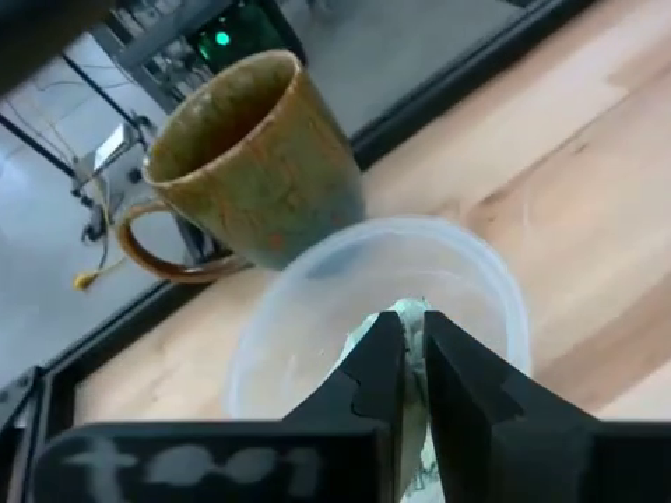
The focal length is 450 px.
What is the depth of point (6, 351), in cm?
226.5
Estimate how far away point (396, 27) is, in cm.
242.6
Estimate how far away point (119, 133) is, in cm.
303.5
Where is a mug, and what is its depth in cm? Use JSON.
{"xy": [248, 161], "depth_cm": 20.4}
